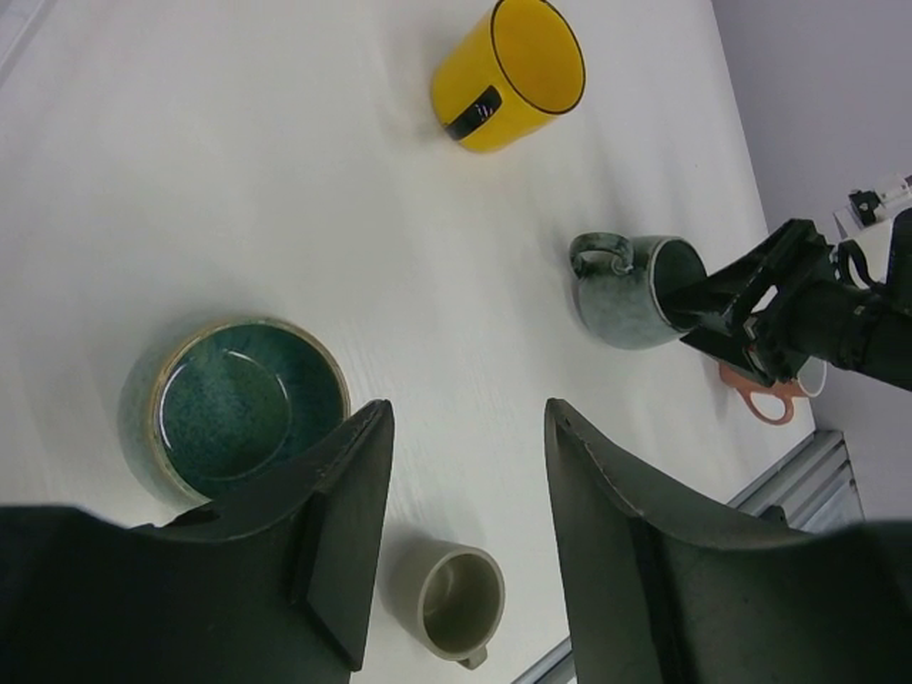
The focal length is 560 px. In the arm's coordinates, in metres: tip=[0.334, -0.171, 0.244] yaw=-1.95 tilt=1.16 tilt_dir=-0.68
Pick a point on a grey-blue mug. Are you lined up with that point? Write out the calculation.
Grey-blue mug: at (634, 292)
Where the gripper would land if lowered vertically: (261, 436)
Offset right in the picture ≈ 0.263 m
Offset up in the picture ≈ 0.116 m
Picture right, in the arm's axes = (cos(yaw), sin(yaw)) = (cos(-1.95), sin(-1.95)) = (-0.370, -0.929)
Picture up, in the arm's axes = (-sin(yaw), cos(yaw)) = (0.929, -0.370)
Move = offset right × picture right + offset up × picture up = 0.263 × (-0.370, -0.929) + 0.116 × (0.929, -0.370) = (0.010, -0.287) m
Goal = tip + move = (0.334, -0.171) + (0.010, -0.287) = (0.344, -0.458) m
Length of the move = √(0.010² + (-0.287)²) = 0.287 m
Lined up (within 0.02 m)? 0.287 ≥ 0.02, so no
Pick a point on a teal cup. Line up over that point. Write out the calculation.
Teal cup: at (235, 406)
Where the gripper would land if lowered vertically: (261, 436)
Offset right in the picture ≈ -0.016 m
Offset up in the picture ≈ 0.016 m
Picture right, in the arm's axes = (cos(yaw), sin(yaw)) = (cos(-1.95), sin(-1.95)) = (-0.370, -0.929)
Picture up, in the arm's axes = (-sin(yaw), cos(yaw)) = (0.929, -0.370)
Move = offset right × picture right + offset up × picture up = -0.016 × (-0.370, -0.929) + 0.016 × (0.929, -0.370) = (0.021, 0.009) m
Goal = tip + move = (0.334, -0.171) + (0.021, 0.009) = (0.355, -0.162) m
Length of the move = √(0.021² + 0.009²) = 0.023 m
Lined up already (within 0.02 m)? 0.023 ≥ 0.02, so no
